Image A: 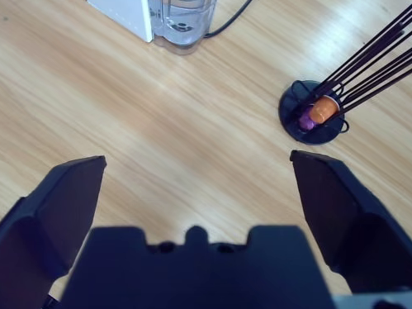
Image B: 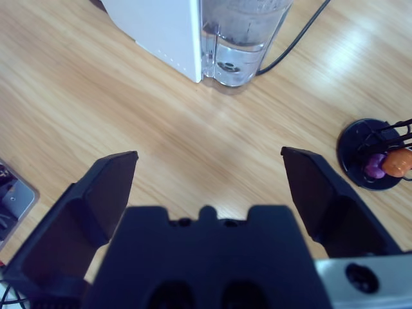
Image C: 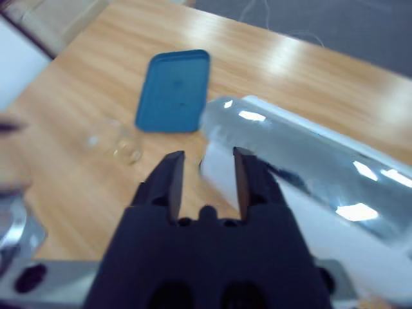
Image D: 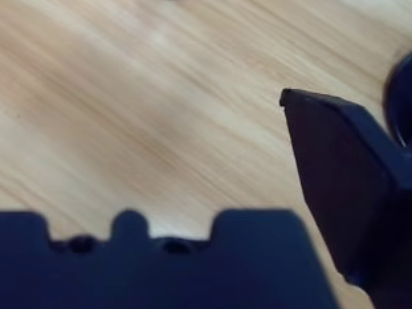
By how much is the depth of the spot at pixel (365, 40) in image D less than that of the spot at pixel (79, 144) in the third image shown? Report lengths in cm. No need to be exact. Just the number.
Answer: 14
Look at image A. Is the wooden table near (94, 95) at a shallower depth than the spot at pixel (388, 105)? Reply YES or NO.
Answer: YES
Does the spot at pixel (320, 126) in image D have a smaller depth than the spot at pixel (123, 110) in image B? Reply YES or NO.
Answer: YES
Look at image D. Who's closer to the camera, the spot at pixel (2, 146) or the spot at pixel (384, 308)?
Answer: spot at pixel (384, 308)
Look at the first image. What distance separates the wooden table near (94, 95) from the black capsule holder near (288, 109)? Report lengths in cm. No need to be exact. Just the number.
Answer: 31
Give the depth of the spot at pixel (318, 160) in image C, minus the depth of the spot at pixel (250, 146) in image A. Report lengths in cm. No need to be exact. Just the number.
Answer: -26
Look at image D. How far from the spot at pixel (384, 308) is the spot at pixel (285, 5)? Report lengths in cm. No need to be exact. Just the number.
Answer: 28
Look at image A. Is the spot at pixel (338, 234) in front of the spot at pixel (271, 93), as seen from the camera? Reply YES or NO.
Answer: YES
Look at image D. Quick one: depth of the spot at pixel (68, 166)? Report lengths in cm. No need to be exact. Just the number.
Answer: 28
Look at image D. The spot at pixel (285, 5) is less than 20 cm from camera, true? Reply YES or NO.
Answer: NO
